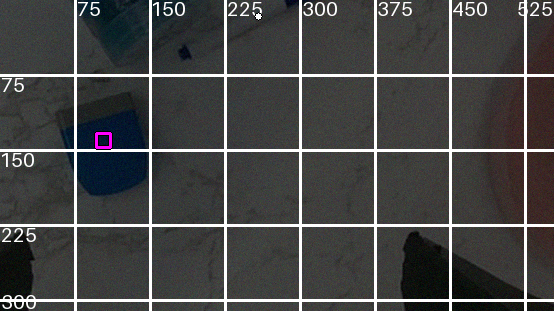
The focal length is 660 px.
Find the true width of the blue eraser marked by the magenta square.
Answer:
0.043 meters
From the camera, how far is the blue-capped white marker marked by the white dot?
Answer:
0.400 meters
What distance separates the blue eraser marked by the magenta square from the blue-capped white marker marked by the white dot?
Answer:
0.122 meters
